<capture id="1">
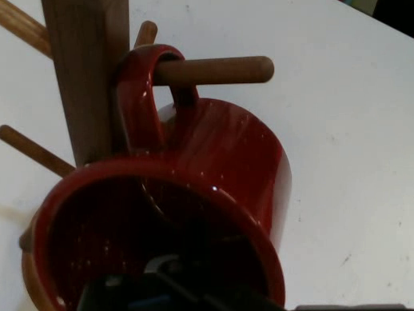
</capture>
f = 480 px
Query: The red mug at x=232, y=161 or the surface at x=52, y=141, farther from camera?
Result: the surface at x=52, y=141
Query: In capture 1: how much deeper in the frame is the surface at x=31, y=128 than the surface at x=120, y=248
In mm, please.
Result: approximately 242 mm
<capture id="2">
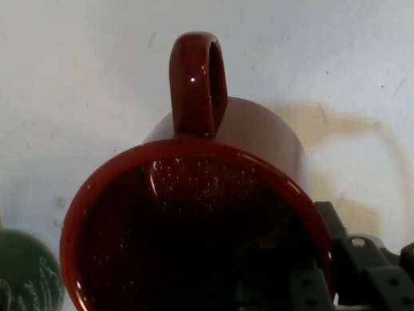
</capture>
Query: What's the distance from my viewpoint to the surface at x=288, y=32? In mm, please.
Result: approximately 288 mm
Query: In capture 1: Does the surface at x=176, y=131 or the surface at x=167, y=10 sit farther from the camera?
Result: the surface at x=167, y=10
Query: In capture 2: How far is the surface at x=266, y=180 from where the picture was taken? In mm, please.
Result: approximately 138 mm
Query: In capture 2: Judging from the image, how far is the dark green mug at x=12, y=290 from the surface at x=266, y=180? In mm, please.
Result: approximately 188 mm
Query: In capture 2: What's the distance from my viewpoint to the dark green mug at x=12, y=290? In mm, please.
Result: approximately 267 mm
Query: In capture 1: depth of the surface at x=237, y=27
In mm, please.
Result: approximately 584 mm
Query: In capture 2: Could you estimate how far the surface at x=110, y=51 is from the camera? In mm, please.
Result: approximately 306 mm
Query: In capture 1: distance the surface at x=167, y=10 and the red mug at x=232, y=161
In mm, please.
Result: approximately 441 mm
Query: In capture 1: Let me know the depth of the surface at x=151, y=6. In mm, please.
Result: approximately 583 mm
